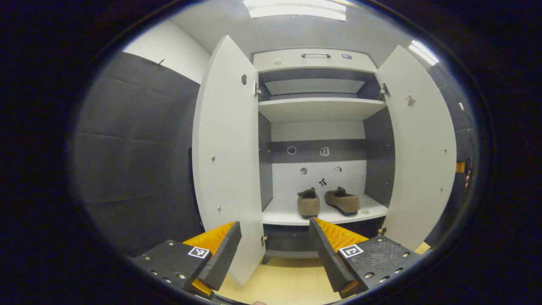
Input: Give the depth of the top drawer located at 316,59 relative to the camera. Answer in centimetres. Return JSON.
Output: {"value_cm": 39.5}
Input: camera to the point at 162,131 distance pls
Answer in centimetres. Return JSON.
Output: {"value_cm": 74.5}
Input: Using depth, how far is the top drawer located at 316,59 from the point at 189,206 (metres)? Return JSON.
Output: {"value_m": 1.305}
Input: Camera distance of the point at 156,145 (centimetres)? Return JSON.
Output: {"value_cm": 69.7}
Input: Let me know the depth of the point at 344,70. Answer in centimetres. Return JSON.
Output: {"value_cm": 38.3}
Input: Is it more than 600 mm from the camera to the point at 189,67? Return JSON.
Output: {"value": true}
